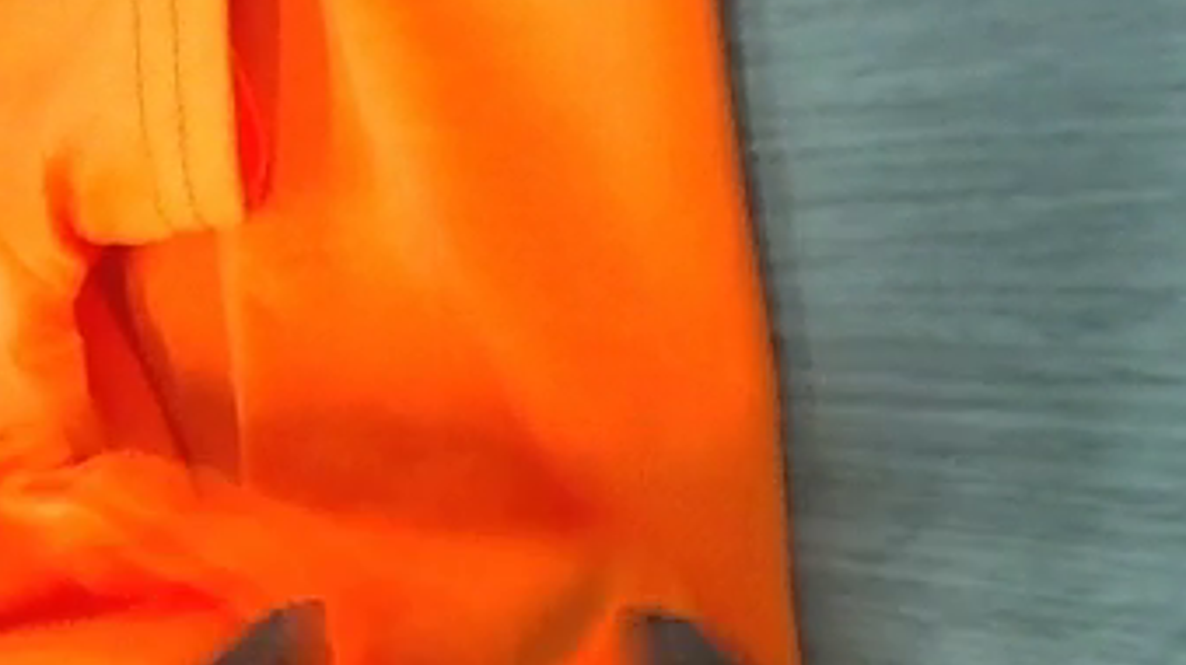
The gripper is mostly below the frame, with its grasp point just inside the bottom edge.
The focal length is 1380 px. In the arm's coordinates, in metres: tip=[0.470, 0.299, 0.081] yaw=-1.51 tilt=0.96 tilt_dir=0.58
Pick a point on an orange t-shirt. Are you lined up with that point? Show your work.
Orange t-shirt: pixel (225, 19)
Going straight down, the gripper lands at: (675, 592)
Offset right in the image ≈ -0.057 m
Offset up in the image ≈ 0.079 m
Image right, in the arm's axes = (cos(yaw), sin(yaw)) = (cos(-1.51), sin(-1.51)) = (0.061, -0.998)
Image up, in the arm's axes = (-sin(yaw), cos(yaw)) = (0.998, 0.061)
Move = offset right · image right + offset up · image up = -0.057 · (0.061, -0.998) + 0.079 · (0.998, 0.061) = (0.075, 0.062) m
New position = tip + move = (0.470, 0.299) + (0.075, 0.062) = (0.545, 0.361) m
Length of the move = √(0.075² + 0.062²) = 0.097 m
Lined up (within 0.02 m)? 0.097 ≥ 0.02, so no
